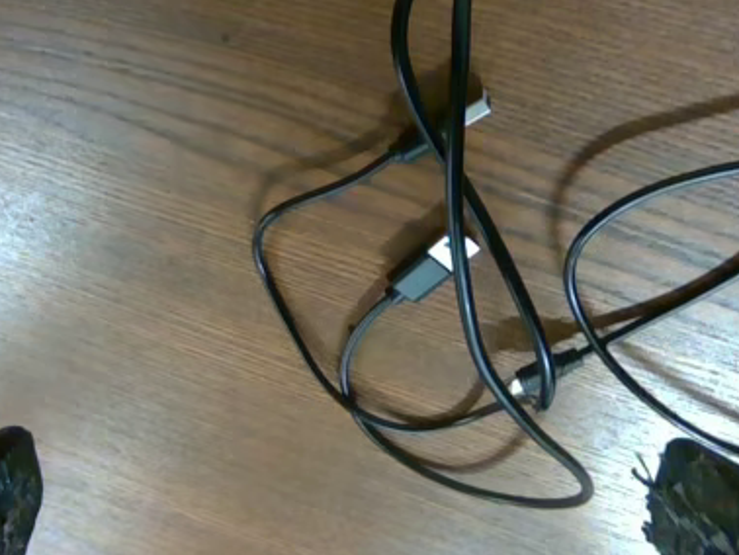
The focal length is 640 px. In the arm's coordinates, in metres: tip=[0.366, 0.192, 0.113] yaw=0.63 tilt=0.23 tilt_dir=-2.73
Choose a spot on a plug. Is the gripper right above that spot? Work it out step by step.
Plug: pixel (425, 272)
Where the gripper would land: (439, 206)
Gap right in the picture ≈ -0.002 m
Gap up in the picture ≈ -0.022 m
Picture right, in the arm's axes = (cos(yaw), sin(yaw)) = (cos(0.63), sin(0.63)) = (0.808, 0.589)
Picture up, in the arm's axes = (-sin(yaw), cos(yaw)) = (-0.589, 0.808)
Move = gap right · picture right + gap up · picture up = -0.002 · (0.808, 0.589) + (-0.022) · (-0.589, 0.808) = (0.011, -0.019) m
New position = tip + move = (0.366, 0.192) + (0.011, -0.019) = (0.377, 0.173) m
Length of the move = √(0.011² + (-0.019)²) = 0.022 m
Lined up (within 0.02 m)? 0.022 ≥ 0.02, so no
